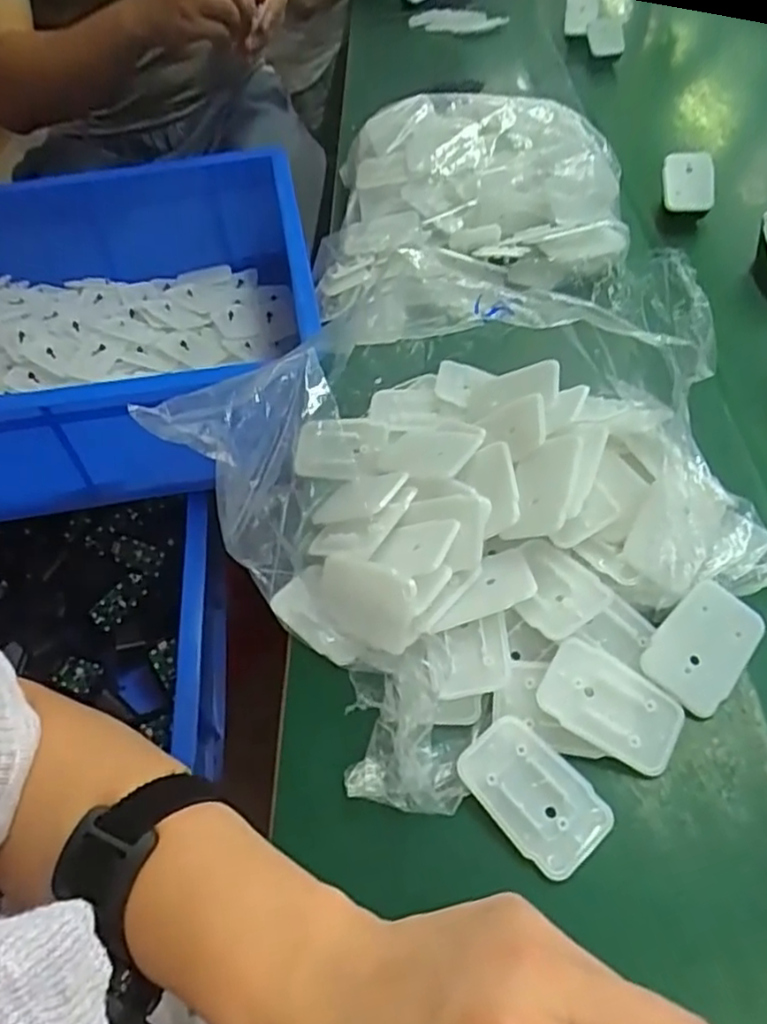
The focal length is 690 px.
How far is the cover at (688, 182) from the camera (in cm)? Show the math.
Endpoints: (688, 152), (688, 213)
True size ≈ 5.4 cm
Size in pixels = 213 − 152 = 61 px
Depth = focal length × true size / size in pixels = 690 × 5.4 / 61 = 61.1 cm
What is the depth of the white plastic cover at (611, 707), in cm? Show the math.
Endpoints: (548, 666), (674, 748)
True size ≈ 7.5 cm
Size in pixels = √((674 − 548)² + (748 − 666)²) = 150 px
Depth = focal length × true size / size in pixels = 690 × 7.5 / 150 = 34.5 cm
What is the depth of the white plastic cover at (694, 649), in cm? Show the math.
Endpoints: (742, 601), (668, 693)
True size ≈ 6.1 cm
Size in pixels = √((742 − 668)² + (693 − 601)²) = 118 px
Depth = focal length × true size / size in pixels = 690 × 6.1 / 118 = 35.7 cm
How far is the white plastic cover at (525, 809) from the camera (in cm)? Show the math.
Endpoints: (476, 739), (591, 853)
True size ≈ 7.8 cm
Size in pixels = √((591 − 476)² + (853 − 739)²) = 162 px
Depth = focal length × true size / size in pixels = 690 × 7.8 / 162 = 33.2 cm
